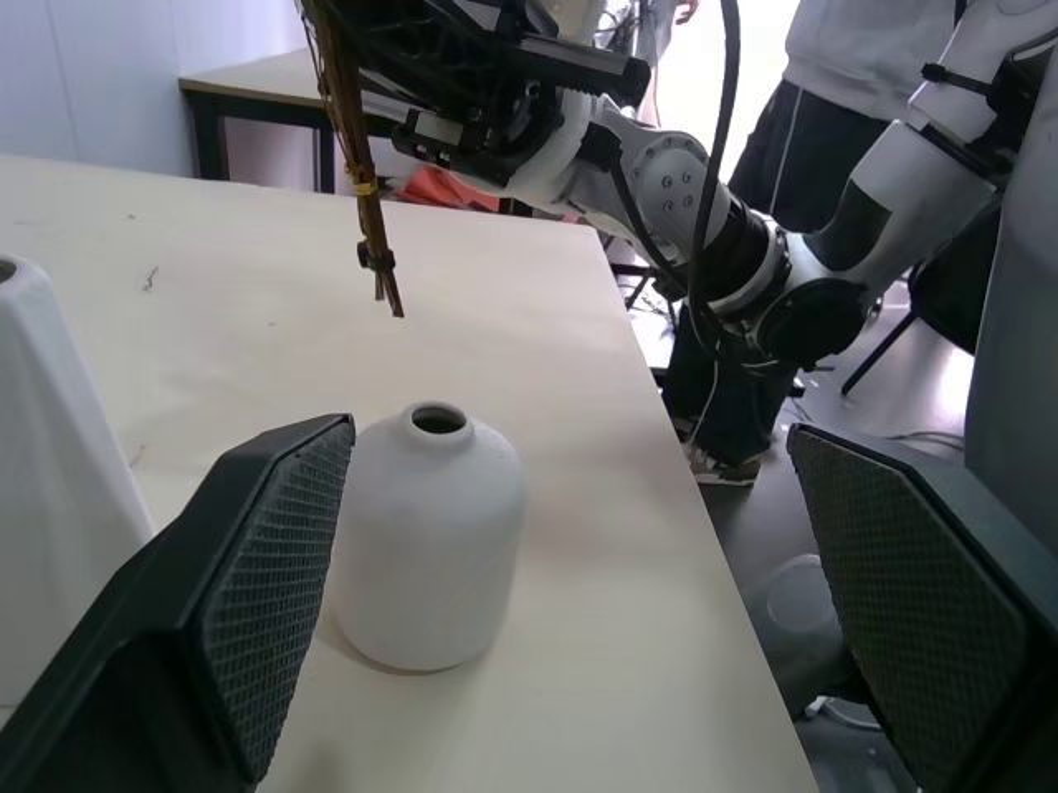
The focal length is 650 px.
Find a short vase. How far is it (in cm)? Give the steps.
Location: (428, 537)
Edge pixels: (401, 669), (454, 405)
Size in pixels = √((454 − 401)² + (669 − 405)²) = 269 px
True size ≈ 9.7 cm
Distance from the camera = focal length × true size ÷ size in pixels = 650 × 9.7 ÷ 269 = 23.4 cm
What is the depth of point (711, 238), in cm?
34.8
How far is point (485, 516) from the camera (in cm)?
21.6
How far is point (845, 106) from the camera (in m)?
1.009
